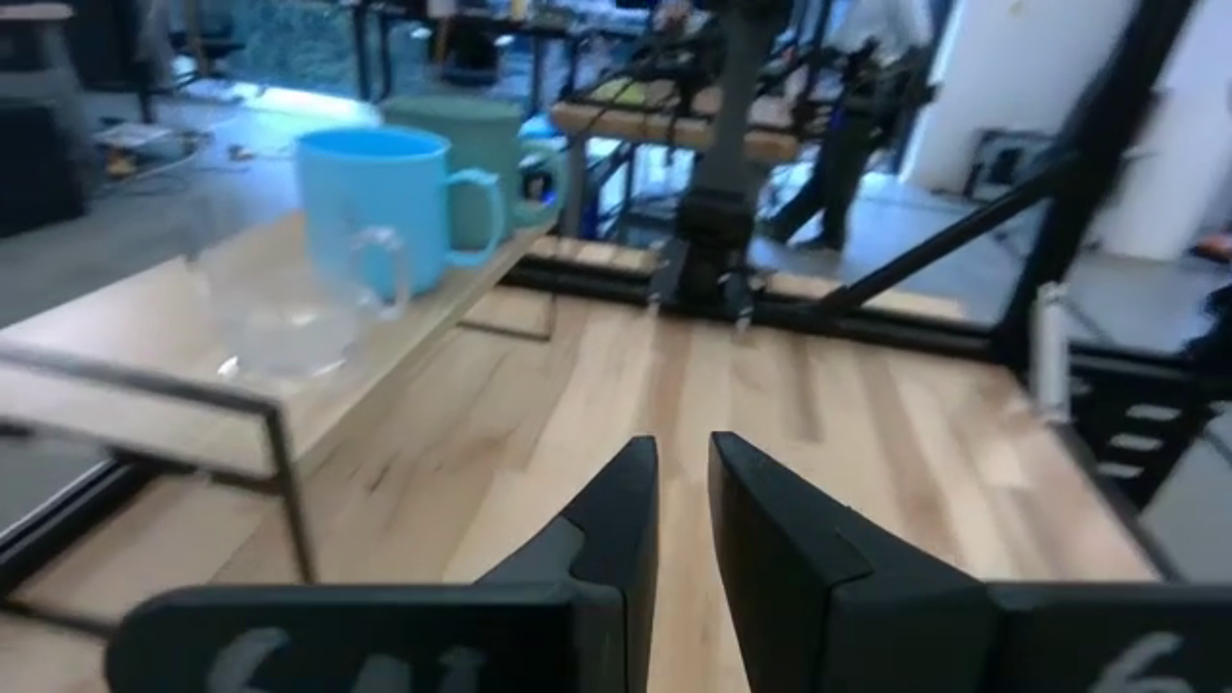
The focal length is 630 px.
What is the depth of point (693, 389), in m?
0.610
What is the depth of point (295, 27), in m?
4.526
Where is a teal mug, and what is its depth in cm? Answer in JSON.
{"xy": [476, 122], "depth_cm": 42.3}
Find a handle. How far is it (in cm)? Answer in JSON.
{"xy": [476, 176], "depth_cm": 36.7}
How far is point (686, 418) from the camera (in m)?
0.566
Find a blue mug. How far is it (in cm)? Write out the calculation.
Location: (374, 176)
Endpoints: (307, 222), (499, 193)
Span in pixels = sqrt((499 - 307)^2 + (222 - 193)^2) = 194 px
Actual span ≈ 10.7 cm
Distance from the camera = focal length * actual span / span in pixels = 630 * 10.7 / 194 = 34.7 cm
